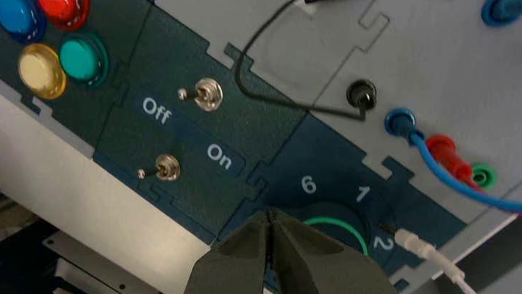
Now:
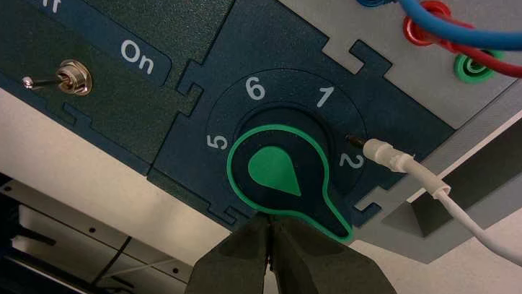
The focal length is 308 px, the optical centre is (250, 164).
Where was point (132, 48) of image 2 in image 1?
[216, 150]
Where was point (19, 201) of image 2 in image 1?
[59, 254]
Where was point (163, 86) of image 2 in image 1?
[236, 178]
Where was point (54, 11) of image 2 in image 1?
[162, 122]
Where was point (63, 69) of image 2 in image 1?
[161, 162]
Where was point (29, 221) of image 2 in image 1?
[66, 274]
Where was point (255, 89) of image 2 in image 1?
[309, 185]
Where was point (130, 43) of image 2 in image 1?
[215, 147]
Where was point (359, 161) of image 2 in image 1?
[389, 243]
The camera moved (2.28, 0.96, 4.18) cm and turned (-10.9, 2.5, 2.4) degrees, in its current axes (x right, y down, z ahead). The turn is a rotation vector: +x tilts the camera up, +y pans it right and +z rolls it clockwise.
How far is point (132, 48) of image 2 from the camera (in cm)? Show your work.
Match in image 1: (216, 150)
Lens distortion: small
With the camera's turn undone = (216, 150) rotated by (10.9, -2.5, -2.4) degrees = (199, 92)
Shift in x = 199 − 132 = 67 px
Pixels from centre = 199 − 250 = -51 px
Depth = (focal length × move right − pixels from centre × move ahead) / shift = (308 × 2.28 − (-51) × 4.18) / 67 = (702.24 − (-213.18)) / 67 = 915.42 / 67 = 13.7 cm
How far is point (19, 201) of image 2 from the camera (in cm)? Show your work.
Match in image 1: (59, 254)
Lens distortion: small
With the camera's turn undone = (59, 254) rotated by (10.9, -2.5, -2.4) degrees = (51, 203)
Shift in x = 51 − 19 = 32 px
Pixels from centre = 51 − 250 = -199 px
Depth = (focal length × move right − pixels from centre × move ahead) / shift = (308 × 2.28 − (-199) × 4.18) / 32 = (702.24 − (-831.82)) / 32 = 1534.06 / 32 = 47.9 cm
